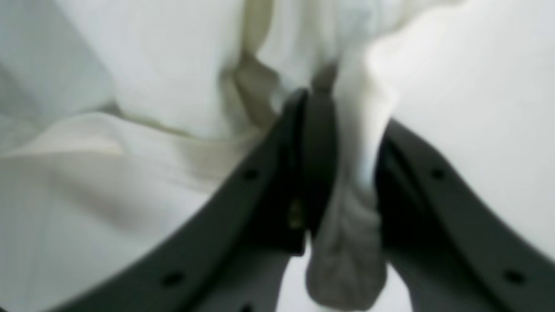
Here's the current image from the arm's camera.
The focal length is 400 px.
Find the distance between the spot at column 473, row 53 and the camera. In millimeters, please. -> Estimated at 96 mm.
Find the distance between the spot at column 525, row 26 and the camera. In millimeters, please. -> Estimated at 93 mm.
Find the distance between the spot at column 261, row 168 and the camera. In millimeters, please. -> Estimated at 89 mm.
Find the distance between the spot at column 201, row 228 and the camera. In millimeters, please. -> Estimated at 73 mm.
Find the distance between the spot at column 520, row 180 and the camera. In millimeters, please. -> Estimated at 99 mm.
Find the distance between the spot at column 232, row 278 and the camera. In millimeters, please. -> Estimated at 67 mm.
